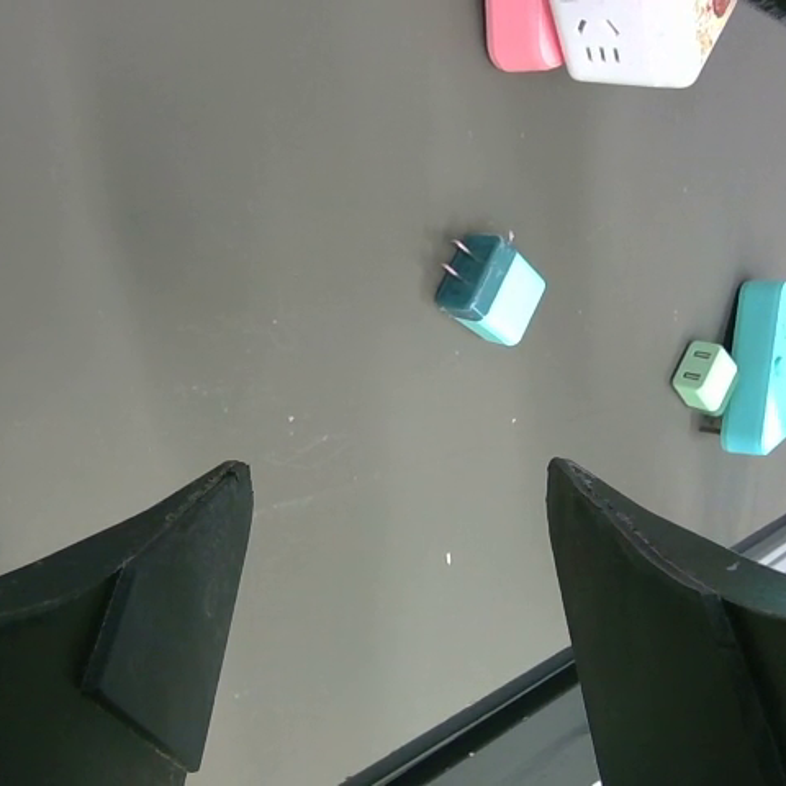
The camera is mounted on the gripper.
Input: In standard image coordinates, where y grows downward, which of the white power strip or the cube at (706, 375) has the larger y value?
Output: the cube
Input: A robot reported the white power strip as the less distant object compared with the cube at (706, 375). Was that report accurate?
Output: yes
